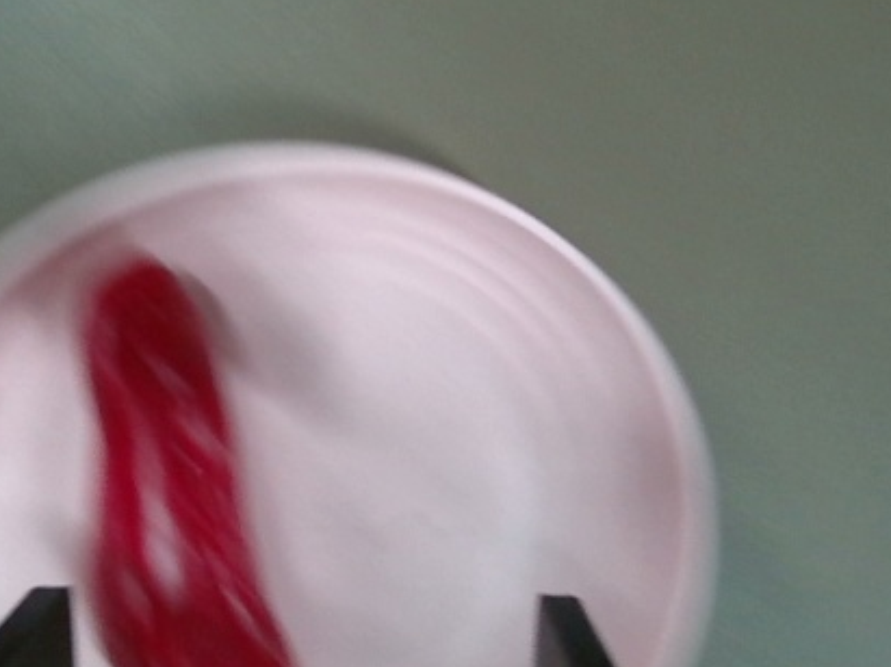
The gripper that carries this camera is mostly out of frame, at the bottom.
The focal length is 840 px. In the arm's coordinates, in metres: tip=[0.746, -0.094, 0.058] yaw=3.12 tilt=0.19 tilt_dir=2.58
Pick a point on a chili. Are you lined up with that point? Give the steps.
Chili: at (189, 561)
Where the gripper would land: (286, 545)
Error right in the picture ≈ -0.022 m
Error up in the picture ≈ 0.008 m
Picture right, in the arm's axes = (cos(yaw), sin(yaw)) = (cos(3.12), sin(3.12)) = (-1.000, 0.022)
Picture up, in the arm's axes = (-sin(yaw), cos(yaw)) = (-0.022, -1.000)
Move = error right · picture right + error up · picture up = -0.022 · (-1.000, 0.022) + 0.008 · (-0.022, -1.000) = (0.022, -0.008) m
New position = tip + move = (0.746, -0.094) + (0.022, -0.008) = (0.768, -0.102) m
Distance to move = √(0.022² + (-0.008)²) = 0.023 m
Lined up (within 0.02 m)? 0.023 ≥ 0.02, so no
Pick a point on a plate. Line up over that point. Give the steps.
Plate: at (480, 449)
Where the gripper would land: (286, 545)
Error right in the picture ≈ 0.050 m
Error up in the picture ≈ 0.023 m
Picture right, in the arm's axes = (cos(yaw), sin(yaw)) = (cos(3.12), sin(3.12)) = (-1.000, 0.022)
Picture up, in the arm's axes = (-sin(yaw), cos(yaw)) = (-0.022, -1.000)
Move = error right · picture right + error up · picture up = 0.050 · (-1.000, 0.022) + 0.023 · (-0.022, -1.000) = (-0.051, -0.022) m
New position = tip + move = (0.746, -0.094) + (-0.051, -0.022) = (0.695, -0.116) m
Distance to move = √((-0.051)² + (-0.022)²) = 0.056 m
Already lined up (within 0.02 m)? 0.056 ≥ 0.02, so no
